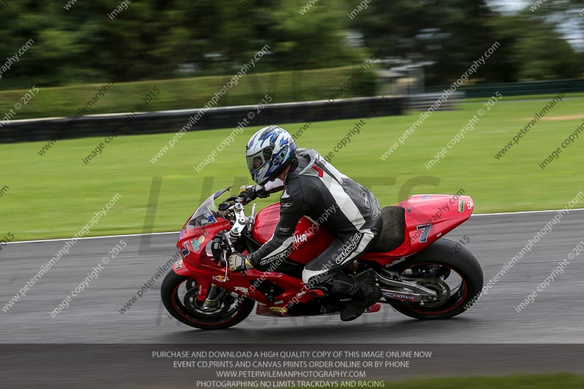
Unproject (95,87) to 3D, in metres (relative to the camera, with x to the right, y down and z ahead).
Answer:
(-6.76, -3.69, 49.72)

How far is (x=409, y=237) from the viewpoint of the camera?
11734 mm

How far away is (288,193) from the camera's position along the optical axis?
1134 cm

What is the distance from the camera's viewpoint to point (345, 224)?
459 inches

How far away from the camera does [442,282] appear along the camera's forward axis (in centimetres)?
1215

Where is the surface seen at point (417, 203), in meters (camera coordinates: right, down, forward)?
(1.06, 0.08, 12.24)

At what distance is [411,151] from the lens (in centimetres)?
3391

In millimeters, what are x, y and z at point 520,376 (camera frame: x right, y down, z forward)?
(1465, 1163, 9266)

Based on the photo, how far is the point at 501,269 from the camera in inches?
607

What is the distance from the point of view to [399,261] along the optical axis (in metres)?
12.0

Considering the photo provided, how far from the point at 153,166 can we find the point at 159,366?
71.7ft

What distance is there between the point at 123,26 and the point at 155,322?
49424 mm

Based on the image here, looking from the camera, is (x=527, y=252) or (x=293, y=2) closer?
(x=527, y=252)

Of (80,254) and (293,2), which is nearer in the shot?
(80,254)

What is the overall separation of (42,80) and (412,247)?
4948 cm

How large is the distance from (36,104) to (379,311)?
36950 millimetres

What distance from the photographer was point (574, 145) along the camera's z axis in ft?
110

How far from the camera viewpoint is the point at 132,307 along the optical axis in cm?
1404

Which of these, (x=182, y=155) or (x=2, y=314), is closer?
(x=2, y=314)

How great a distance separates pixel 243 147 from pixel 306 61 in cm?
2719

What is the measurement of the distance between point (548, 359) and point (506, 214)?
9.91 metres

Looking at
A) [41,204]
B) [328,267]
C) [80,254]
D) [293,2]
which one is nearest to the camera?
[328,267]

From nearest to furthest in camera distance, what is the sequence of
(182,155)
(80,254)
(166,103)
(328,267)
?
(328,267) → (80,254) → (182,155) → (166,103)
